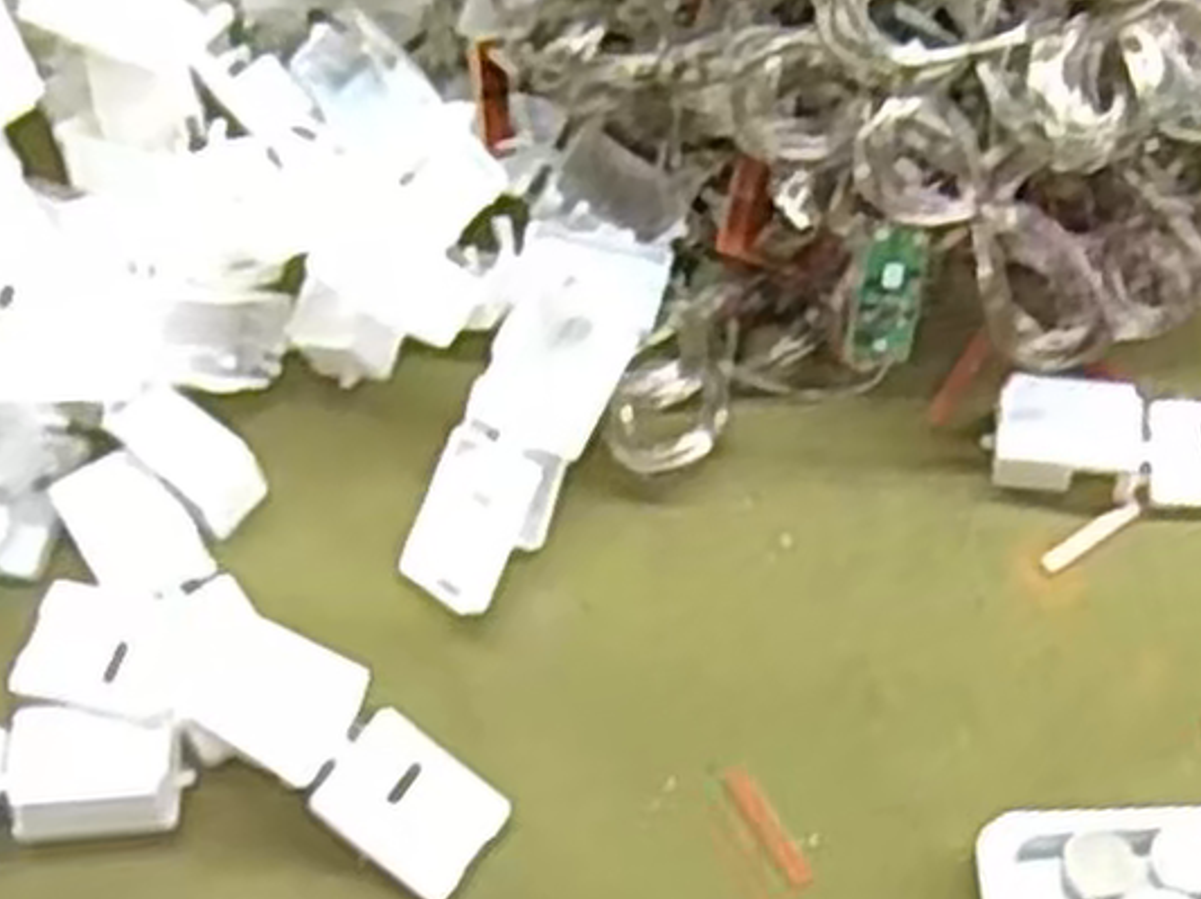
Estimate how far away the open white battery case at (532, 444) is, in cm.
30.4
